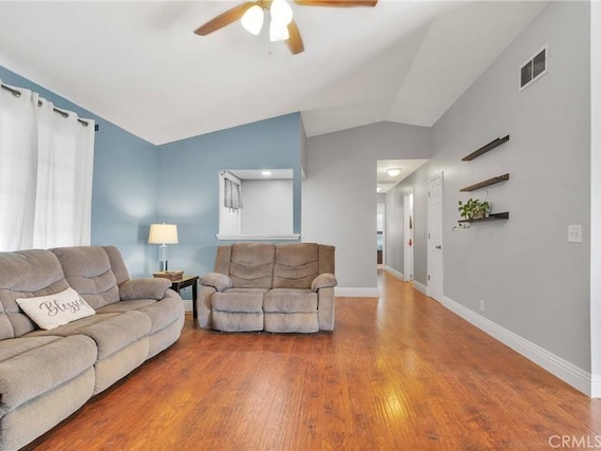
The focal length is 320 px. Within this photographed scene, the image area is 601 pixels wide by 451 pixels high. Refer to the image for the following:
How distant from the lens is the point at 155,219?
4639 mm

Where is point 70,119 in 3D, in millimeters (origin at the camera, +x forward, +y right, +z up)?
(2917, -2148, 985)

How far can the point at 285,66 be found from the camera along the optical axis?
3229mm

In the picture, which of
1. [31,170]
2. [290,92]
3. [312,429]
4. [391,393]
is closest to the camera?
[312,429]

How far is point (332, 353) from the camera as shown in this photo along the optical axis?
9.48 ft

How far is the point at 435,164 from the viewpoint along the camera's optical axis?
5.30 meters

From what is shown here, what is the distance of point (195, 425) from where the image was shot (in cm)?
177

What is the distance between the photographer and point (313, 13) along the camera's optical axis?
253 centimetres

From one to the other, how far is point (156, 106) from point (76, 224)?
1.52 meters

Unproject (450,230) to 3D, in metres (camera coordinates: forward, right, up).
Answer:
(4.63, 2.14, -0.07)

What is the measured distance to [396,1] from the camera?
2546mm

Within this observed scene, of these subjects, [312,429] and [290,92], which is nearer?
[312,429]

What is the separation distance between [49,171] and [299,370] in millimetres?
2706

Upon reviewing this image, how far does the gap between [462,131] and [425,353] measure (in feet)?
9.59

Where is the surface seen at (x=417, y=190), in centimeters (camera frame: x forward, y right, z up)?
(634, 229, 69)

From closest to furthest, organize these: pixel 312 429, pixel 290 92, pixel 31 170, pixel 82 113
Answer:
pixel 312 429, pixel 31 170, pixel 82 113, pixel 290 92

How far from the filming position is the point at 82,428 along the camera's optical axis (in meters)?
1.72

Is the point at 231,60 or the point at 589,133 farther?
the point at 231,60

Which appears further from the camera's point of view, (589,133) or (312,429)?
(589,133)

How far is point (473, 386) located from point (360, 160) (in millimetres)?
4137

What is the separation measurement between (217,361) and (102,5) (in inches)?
107

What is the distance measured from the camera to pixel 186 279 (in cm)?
385

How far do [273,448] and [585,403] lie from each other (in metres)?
1.99
